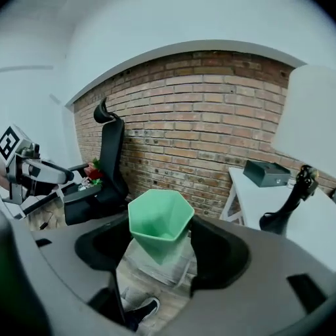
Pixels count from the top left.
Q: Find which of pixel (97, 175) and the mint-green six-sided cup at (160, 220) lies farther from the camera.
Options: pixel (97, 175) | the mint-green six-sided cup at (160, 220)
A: pixel (97, 175)
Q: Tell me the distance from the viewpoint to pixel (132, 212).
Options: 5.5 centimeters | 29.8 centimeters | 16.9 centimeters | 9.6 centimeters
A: 9.6 centimeters
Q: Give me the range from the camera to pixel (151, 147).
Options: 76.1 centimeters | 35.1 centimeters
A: 76.1 centimeters
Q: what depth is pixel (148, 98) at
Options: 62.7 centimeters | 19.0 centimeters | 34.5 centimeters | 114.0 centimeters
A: 62.7 centimeters
